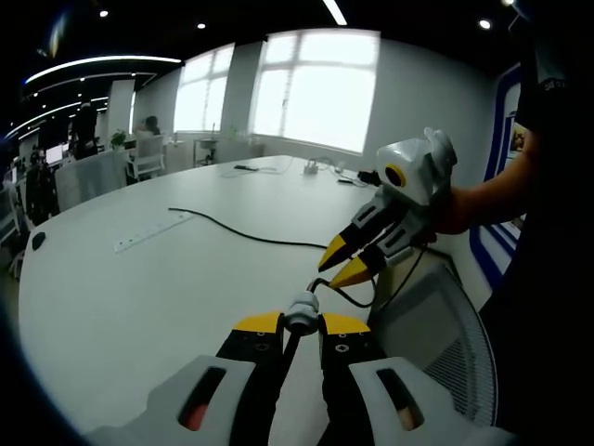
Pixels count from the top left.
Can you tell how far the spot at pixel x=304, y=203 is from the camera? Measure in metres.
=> I'd say 0.850 metres.
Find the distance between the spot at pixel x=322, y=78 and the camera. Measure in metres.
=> Roughly 2.180 metres.
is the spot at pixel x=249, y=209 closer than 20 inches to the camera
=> No.
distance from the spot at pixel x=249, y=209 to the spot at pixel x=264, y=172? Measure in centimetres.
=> Around 63.5 centimetres.
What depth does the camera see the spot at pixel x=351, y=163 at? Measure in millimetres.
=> The depth is 2394 millimetres.
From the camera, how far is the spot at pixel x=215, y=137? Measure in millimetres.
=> Close to 3291 millimetres.
